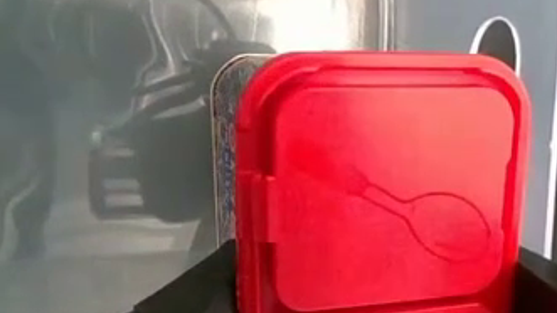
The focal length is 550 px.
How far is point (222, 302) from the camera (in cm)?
8.5
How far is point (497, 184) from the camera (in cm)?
8.8
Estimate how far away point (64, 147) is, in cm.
16.3
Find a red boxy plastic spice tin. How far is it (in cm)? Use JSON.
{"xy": [386, 133], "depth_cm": 8.2}
